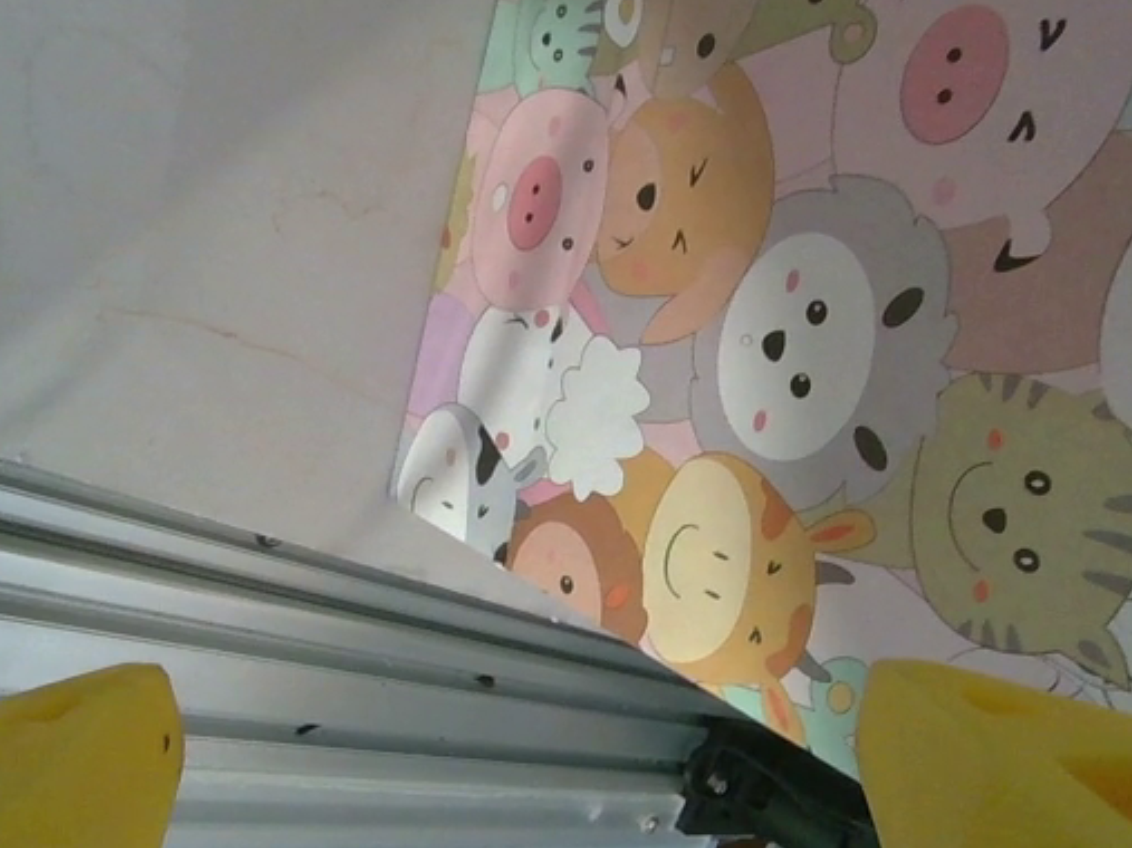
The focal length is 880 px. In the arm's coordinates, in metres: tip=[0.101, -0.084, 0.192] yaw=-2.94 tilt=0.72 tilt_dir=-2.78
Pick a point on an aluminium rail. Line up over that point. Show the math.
Aluminium rail: at (235, 603)
Where the gripper would land: (51, 340)
Error right in the picture ~ 0.039 m
Error up in the picture ~ -0.099 m
Picture right, in the arm's axes = (cos(yaw), sin(yaw)) = (cos(-2.94), sin(-2.94)) = (-0.980, -0.200)
Picture up, in the arm's axes = (-sin(yaw), cos(yaw)) = (0.200, -0.980)
Move = error right * picture right + error up * picture up = 0.039 * (-0.980, -0.200) + (-0.099) * (0.200, -0.980) = (-0.058, 0.089) m
Goal = tip + move = (0.101, -0.084) + (-0.058, 0.089) = (0.043, 0.005) m
Distance to move = sqrt((-0.058)**2 + 0.089**2) = 0.106 m
Lined up before moving (within 0.02 m)? 0.106 >= 0.02, so no
